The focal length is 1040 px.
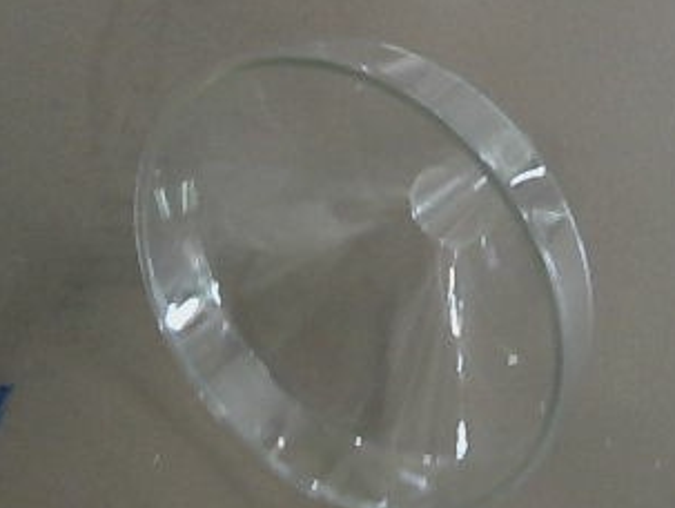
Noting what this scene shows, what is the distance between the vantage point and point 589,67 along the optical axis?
32.1cm

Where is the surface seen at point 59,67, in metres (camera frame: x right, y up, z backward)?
(-0.078, 0.053, -0.301)

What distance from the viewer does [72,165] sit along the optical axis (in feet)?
0.959

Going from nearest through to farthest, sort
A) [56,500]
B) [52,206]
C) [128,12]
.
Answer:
[56,500] < [52,206] < [128,12]

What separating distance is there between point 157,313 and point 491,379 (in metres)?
0.093

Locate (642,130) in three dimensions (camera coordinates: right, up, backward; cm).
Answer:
(9.5, 3.9, -31.7)

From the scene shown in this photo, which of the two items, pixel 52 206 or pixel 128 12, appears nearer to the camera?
pixel 52 206

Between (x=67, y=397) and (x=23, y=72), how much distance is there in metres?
0.094

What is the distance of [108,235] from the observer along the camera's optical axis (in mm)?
287

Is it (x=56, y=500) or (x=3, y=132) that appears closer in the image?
(x=56, y=500)

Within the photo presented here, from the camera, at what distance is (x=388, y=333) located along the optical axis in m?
0.287

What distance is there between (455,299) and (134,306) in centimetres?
8.8

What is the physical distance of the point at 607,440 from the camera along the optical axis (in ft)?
0.935

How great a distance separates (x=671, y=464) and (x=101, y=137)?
0.604 feet

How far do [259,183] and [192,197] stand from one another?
0.019m

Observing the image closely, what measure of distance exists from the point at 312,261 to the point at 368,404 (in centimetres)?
4.3

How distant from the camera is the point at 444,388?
0.284 metres

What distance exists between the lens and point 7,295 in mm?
279

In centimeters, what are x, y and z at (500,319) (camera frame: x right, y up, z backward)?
(4.6, -1.9, -29.2)

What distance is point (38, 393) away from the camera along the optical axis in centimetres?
27.2

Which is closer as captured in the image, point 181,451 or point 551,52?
point 181,451

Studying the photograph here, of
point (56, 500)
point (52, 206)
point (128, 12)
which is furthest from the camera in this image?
point (128, 12)

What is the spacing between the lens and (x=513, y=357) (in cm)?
28.9
